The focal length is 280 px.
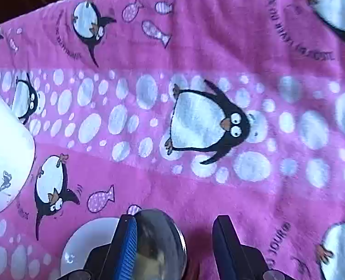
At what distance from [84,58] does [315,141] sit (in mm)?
190

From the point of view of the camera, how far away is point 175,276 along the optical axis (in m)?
0.12

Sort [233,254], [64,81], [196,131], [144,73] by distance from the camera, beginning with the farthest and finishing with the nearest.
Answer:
[64,81], [144,73], [196,131], [233,254]

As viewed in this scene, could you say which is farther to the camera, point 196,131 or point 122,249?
point 196,131

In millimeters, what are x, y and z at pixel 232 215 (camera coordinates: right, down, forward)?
(30, 37, 134)

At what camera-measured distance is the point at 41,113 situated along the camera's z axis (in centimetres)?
23.9

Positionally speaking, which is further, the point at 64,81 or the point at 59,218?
the point at 64,81

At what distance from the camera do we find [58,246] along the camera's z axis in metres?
0.16

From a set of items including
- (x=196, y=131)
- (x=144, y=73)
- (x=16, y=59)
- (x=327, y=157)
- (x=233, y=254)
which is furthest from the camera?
(x=16, y=59)

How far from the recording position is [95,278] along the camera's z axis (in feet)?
0.24

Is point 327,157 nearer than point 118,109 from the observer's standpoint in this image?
Yes

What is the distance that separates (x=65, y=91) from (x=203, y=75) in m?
0.13

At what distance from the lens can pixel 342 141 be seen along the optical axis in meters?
0.13

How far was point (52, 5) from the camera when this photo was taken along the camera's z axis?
254 millimetres

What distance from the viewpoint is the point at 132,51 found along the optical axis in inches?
7.87

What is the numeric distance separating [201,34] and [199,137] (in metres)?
0.07

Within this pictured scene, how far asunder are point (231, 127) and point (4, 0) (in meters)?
1.17

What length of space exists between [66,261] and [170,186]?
2.88 inches

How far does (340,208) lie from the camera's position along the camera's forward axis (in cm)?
11.5

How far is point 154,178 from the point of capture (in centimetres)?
16.1

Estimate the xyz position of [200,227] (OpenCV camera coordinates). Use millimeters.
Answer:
(14, 44, 136)

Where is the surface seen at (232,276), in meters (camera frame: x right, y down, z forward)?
(0.018, 0.041, 0.077)

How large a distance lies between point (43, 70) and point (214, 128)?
18.1 cm
